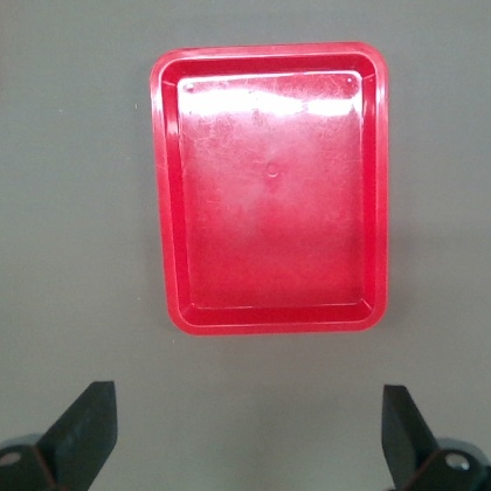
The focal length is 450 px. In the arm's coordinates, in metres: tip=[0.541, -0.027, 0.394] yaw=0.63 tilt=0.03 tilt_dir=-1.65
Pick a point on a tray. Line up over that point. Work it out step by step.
Tray: at (271, 133)
Where the gripper would land: (277, 233)
Error right in the picture ≈ -0.005 m
Error up in the picture ≈ 0.121 m
Picture right, in the arm's axes = (cos(yaw), sin(yaw)) = (cos(0.63), sin(0.63)) = (0.808, 0.589)
Picture up, in the arm's axes = (-sin(yaw), cos(yaw)) = (-0.589, 0.808)
Move = error right * picture right + error up * picture up = -0.005 * (0.808, 0.589) + 0.121 * (-0.589, 0.808) = (-0.075, 0.095) m
New position = tip + move = (0.541, -0.027) + (-0.075, 0.095) = (0.466, 0.068) m
Distance to move = sqrt((-0.075)^2 + 0.095^2) = 0.121 m
Lined up to begin with (within 0.02 m)? 0.121 >= 0.02, so no
